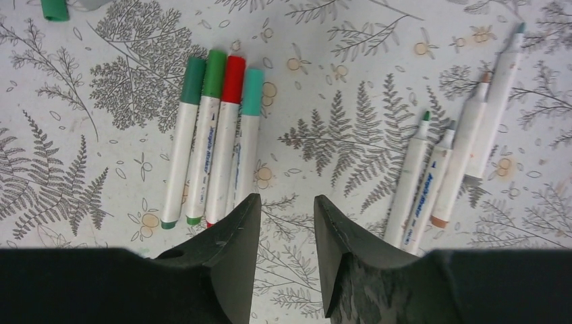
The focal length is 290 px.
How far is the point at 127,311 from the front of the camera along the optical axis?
0.035 m

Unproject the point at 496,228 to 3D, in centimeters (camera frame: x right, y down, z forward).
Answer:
(16.1, 4.9, 22.4)

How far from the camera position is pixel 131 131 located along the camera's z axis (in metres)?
0.208

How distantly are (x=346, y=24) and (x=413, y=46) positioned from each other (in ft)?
0.159

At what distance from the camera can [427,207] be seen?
0.208 m

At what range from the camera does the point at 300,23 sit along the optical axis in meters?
0.195

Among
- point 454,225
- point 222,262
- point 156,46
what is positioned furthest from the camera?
point 454,225

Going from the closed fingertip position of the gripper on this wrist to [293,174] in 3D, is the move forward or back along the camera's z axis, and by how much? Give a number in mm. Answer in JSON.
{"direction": "forward", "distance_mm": 65}

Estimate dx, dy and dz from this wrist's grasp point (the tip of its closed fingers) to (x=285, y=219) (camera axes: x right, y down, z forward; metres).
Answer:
(-0.002, 0.022, 0.071)

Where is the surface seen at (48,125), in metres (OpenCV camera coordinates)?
(-0.172, -0.029, 0.206)

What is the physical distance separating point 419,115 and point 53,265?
8.53 inches

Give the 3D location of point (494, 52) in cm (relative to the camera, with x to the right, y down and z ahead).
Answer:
(14.2, -7.8, 20.0)

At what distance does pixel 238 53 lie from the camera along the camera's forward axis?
0.652 ft

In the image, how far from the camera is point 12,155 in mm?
210

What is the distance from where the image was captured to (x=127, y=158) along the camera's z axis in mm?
211

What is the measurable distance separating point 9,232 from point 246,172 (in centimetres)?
19.0

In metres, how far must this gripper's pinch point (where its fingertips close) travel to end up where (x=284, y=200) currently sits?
0.069

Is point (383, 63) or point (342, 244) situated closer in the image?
point (342, 244)

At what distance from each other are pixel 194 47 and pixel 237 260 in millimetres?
164

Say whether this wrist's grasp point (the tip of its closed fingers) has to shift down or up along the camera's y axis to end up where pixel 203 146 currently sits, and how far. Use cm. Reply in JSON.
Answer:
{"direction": "up", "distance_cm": 3.1}

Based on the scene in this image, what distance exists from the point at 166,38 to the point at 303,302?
0.724 feet

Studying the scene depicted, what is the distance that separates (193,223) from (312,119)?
11.4cm

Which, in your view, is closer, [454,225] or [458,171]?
[458,171]

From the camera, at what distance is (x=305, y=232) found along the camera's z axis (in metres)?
0.222

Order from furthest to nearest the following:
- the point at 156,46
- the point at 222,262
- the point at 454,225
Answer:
1. the point at 454,225
2. the point at 156,46
3. the point at 222,262

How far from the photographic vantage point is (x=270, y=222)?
22.1 centimetres
